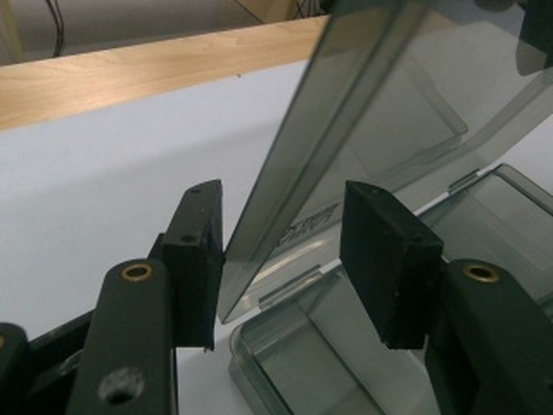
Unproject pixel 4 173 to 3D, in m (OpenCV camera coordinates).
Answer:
(-0.149, -0.018, 0.191)

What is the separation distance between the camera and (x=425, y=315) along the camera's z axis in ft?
0.274

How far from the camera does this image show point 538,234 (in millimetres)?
218

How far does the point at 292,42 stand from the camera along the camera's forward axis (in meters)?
0.401

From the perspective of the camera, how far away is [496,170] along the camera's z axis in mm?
232

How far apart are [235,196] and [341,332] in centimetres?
9.3

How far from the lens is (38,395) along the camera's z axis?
5.9 cm

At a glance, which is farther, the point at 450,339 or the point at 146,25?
the point at 146,25

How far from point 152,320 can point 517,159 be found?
331 mm

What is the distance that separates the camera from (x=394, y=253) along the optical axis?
8.0 cm

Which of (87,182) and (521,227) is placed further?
(521,227)

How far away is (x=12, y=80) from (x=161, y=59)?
0.394 feet

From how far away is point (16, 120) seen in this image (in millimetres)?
244

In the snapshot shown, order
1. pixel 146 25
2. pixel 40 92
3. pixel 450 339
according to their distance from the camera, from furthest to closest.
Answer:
pixel 146 25
pixel 40 92
pixel 450 339

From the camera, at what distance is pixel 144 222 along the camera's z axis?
0.629ft

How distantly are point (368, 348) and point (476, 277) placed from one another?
0.370 feet

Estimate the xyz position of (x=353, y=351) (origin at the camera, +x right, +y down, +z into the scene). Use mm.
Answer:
(34, 65, 173)

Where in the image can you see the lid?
(400,113)
